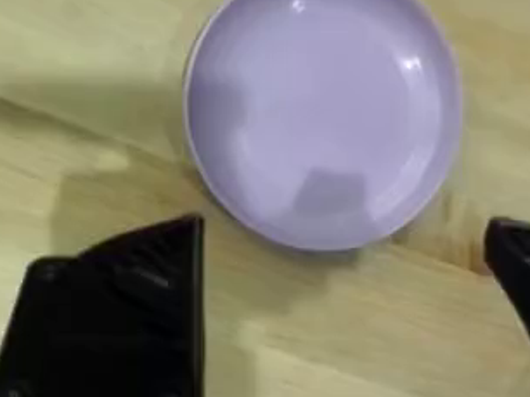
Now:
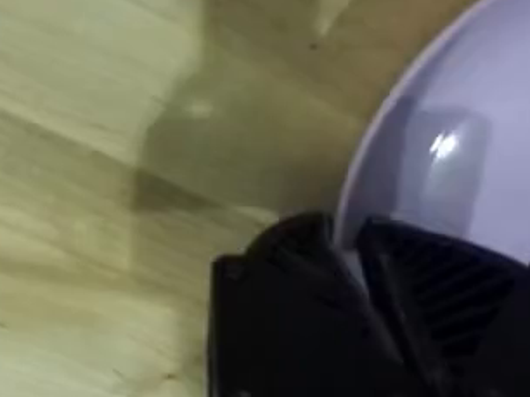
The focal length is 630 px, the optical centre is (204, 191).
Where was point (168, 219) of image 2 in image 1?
[84, 149]
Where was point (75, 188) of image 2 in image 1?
[31, 134]
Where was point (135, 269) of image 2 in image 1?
[69, 184]
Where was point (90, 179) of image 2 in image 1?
[39, 128]
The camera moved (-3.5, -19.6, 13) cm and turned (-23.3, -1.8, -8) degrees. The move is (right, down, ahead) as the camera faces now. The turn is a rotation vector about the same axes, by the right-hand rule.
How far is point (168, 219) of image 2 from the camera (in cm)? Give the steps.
Same point in image 1: (84, 149)
Lens distortion: small
With the camera's turn undone = (84, 149) rotated by (23.3, 1.8, 8) degrees = (118, -148)
Shift in y = -148 - 219 = -367 px
Pixels from centre = -148 - 191 = -339 px
Depth = (focal length * move down - pixels from centre * move ahead) / shift = (630 * (-19.6) - (-339) * 13) / (-367) = (-12348 - (-4407)) / (-367) = -7941 / (-367) = 21.6 cm
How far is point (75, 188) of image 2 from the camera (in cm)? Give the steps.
Same point in image 1: (31, 134)
Lens distortion: small
With the camera's turn undone = (31, 134) rotated by (23.3, 1.8, 8) degrees = (60, -175)
Shift in y = -175 - 188 = -363 px
Pixels from centre = -175 - 191 = -366 px
Depth = (focal length * move down - pixels from centre * move ahead) / shift = (630 * (-19.6) - (-366) * 13) / (-363) = (-12348 - (-4758)) / (-363) = -7590 / (-363) = 20.9 cm
